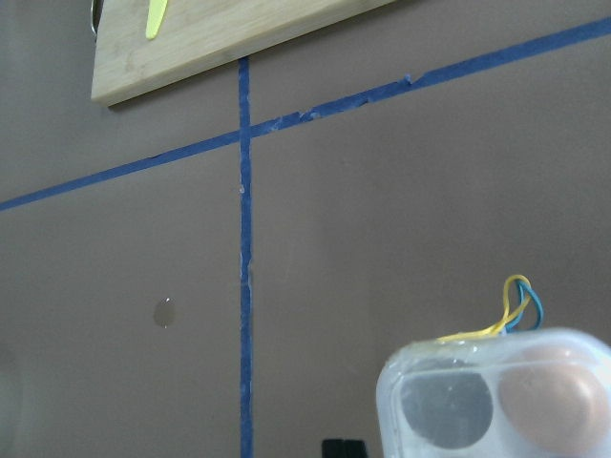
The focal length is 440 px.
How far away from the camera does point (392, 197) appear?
27.7cm

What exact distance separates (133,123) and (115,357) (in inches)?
8.15

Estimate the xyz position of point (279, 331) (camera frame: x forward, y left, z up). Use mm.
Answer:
(298, 19, -70)

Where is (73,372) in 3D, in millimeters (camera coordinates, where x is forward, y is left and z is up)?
(384, 204, -126)

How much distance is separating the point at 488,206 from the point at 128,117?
325 millimetres

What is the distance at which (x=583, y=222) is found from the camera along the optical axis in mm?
228

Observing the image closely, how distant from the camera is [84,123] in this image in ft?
1.444

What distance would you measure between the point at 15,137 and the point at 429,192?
1.537 ft

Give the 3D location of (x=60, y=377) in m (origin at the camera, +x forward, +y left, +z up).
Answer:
(0.390, 0.218, -0.133)

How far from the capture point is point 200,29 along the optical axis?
36.0 centimetres

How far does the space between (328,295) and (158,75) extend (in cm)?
24.3

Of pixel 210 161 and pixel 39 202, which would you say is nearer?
pixel 210 161

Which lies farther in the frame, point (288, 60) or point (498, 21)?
point (288, 60)

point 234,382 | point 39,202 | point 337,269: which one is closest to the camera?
point 337,269

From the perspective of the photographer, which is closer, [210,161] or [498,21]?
[498,21]

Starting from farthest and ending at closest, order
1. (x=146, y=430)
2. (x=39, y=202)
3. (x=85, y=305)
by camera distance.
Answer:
(x=39, y=202), (x=85, y=305), (x=146, y=430)

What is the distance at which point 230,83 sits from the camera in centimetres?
35.7

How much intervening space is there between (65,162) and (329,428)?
364 millimetres

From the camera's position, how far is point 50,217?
1.444 ft

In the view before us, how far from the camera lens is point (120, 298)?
37.3cm

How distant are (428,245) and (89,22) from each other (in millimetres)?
434

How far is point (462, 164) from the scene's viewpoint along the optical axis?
261mm

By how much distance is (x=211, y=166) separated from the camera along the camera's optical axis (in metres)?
0.352
